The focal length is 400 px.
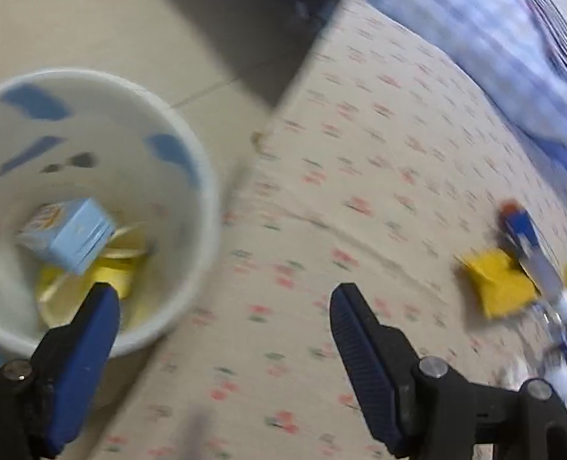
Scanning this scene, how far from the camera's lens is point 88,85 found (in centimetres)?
22.9

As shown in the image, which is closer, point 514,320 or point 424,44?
point 514,320

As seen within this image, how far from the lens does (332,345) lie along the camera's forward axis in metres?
0.236

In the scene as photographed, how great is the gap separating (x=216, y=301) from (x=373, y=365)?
0.488 feet

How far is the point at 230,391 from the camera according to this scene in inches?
8.08

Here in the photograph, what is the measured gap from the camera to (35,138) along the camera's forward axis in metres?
0.263

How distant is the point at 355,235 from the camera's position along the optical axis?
0.895ft

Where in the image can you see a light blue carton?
(76, 234)

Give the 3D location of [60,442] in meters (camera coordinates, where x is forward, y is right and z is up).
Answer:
(0.060, -0.041, -0.043)

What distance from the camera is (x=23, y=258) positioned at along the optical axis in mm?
326

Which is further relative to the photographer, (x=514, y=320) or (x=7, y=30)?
(x=7, y=30)

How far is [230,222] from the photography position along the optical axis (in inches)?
9.79

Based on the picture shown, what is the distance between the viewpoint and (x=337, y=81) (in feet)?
1.085

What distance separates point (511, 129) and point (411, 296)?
325 mm

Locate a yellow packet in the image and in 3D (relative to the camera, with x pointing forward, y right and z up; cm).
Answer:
(495,282), at (29.9, 18.0, -4.7)

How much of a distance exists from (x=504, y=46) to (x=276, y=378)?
46.7 centimetres

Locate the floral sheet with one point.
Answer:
(305, 366)

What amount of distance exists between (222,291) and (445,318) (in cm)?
17.6

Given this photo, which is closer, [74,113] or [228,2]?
[74,113]

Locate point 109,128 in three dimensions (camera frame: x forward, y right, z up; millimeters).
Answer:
(269, -129, 75)
